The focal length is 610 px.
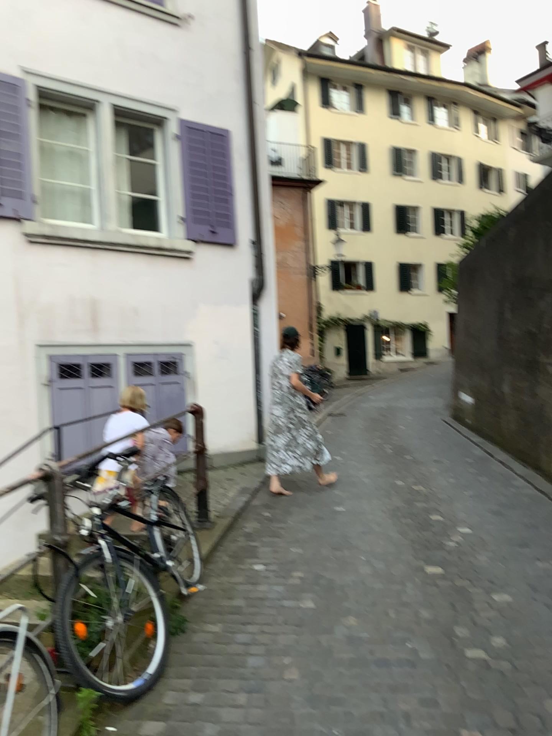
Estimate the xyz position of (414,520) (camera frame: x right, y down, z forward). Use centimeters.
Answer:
(107, 121, 478)

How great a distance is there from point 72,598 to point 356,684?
4.44 ft

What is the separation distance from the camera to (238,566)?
3982 mm

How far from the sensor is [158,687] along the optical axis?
2674 mm

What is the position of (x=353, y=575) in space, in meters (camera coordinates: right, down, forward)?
(0.48, 1.30, 3.80)

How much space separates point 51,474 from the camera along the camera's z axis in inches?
109

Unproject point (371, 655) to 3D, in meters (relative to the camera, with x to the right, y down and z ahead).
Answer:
(0.44, 1.36, 2.86)

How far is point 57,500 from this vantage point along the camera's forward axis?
2729 millimetres

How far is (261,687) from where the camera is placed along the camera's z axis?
264 cm

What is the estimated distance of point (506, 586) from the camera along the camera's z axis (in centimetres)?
359

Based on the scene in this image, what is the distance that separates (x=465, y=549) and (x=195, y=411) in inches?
87.5

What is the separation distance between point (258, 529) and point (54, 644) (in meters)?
2.45

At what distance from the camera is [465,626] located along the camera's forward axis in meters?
3.12

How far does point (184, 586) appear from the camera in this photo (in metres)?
3.62

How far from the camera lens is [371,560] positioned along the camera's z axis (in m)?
4.03
